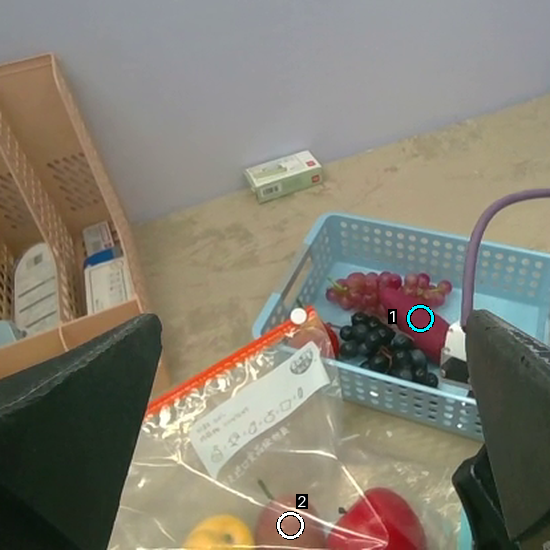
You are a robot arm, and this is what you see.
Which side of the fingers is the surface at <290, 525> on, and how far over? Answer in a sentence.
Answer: The side offset from the fingertips to the surface at <290, 525> works out to 3.2 cm to the left.
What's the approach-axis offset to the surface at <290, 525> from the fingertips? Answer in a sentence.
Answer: For the fingertips to be even with the surface at <290, 525>, the arm must advance 2.5 cm.
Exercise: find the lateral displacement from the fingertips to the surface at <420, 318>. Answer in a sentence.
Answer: The horizontal offset in the image from the tool tip to the surface at <420, 318> is 9.7 cm to the right.
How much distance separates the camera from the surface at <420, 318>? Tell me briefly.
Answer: The surface at <420, 318> is at a depth of 56.2 cm.
